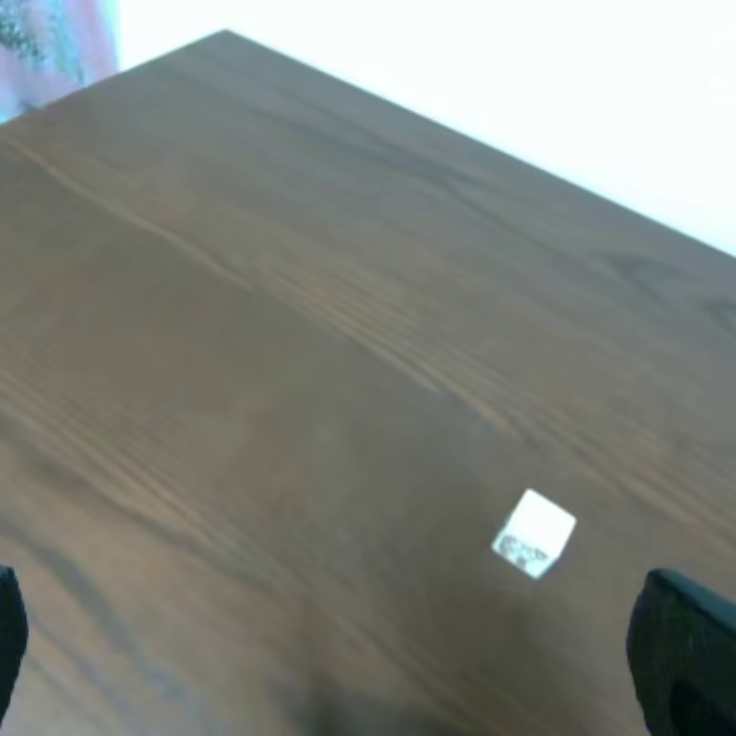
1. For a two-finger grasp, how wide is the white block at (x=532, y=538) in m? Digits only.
0.032
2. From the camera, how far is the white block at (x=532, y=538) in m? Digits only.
0.357
